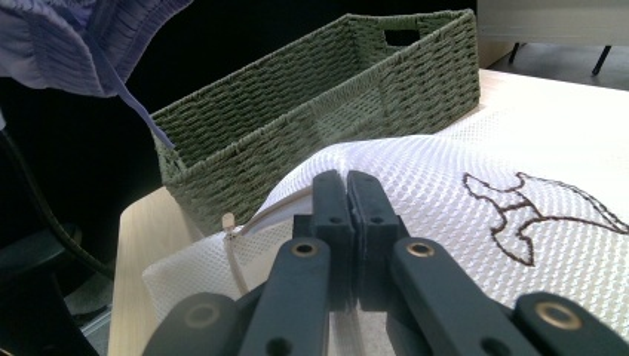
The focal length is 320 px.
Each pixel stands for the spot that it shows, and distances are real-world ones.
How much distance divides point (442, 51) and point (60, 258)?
0.520m

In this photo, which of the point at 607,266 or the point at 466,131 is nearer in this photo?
the point at 607,266

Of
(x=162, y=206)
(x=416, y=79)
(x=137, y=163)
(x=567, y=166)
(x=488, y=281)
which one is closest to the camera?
(x=488, y=281)

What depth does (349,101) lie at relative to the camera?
331 millimetres

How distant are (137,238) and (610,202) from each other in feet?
1.752

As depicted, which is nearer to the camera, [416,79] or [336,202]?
[336,202]

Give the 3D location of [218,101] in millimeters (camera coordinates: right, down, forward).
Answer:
(-153, -122, 518)

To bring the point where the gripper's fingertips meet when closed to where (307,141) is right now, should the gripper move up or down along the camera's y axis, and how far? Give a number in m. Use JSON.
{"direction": "up", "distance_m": 0.043}

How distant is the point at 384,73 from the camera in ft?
1.112

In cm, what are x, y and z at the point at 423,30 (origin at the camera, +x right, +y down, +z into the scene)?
(14.8, -19.8, 43.2)

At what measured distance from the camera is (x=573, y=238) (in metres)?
0.180

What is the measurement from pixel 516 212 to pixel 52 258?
0.487 meters

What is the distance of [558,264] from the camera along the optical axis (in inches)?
6.72

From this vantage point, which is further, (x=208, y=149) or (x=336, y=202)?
(x=208, y=149)

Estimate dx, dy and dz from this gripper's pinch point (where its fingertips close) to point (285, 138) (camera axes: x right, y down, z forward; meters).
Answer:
(-0.036, -0.044, 0.201)

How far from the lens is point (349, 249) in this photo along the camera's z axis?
0.081 meters

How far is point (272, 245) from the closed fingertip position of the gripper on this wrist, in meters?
0.077

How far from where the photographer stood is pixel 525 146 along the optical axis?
1.096 feet

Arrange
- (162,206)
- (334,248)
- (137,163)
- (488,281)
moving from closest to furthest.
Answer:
(334,248), (488,281), (162,206), (137,163)

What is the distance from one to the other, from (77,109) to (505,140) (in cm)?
101.3

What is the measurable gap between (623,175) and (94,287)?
5.401ft

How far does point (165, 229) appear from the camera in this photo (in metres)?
0.453

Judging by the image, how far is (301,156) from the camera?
330 mm

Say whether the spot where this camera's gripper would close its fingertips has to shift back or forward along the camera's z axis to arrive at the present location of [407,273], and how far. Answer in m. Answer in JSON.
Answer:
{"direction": "back", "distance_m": 0.048}

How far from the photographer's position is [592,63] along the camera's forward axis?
1.549 meters

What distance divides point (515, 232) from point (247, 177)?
22.3 cm

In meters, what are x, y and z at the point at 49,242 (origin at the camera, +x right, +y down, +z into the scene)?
(-0.340, 0.084, 0.411)
